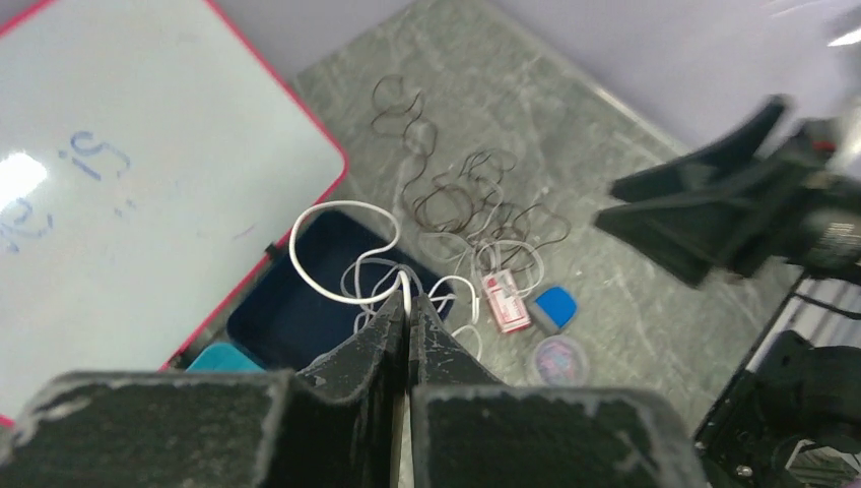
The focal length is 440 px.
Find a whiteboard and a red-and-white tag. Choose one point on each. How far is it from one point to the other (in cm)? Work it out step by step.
Whiteboard: at (169, 158), depth ≈ 44.1 cm
Red-and-white tag: at (498, 284), depth ≈ 53.0 cm
Difference across the image ≈ 37.2 cm
Depth difference = 53.0 - 44.1 = 8.9 cm
Total distance = sqrt(difference across the image^2 + depth difference^2) = sqrt(37.2^2 + 8.9^2) = 38.2 cm
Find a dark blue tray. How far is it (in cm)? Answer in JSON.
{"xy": [288, 324], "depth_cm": 50.8}
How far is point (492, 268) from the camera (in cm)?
55.2
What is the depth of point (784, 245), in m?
0.253
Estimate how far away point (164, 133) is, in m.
0.436
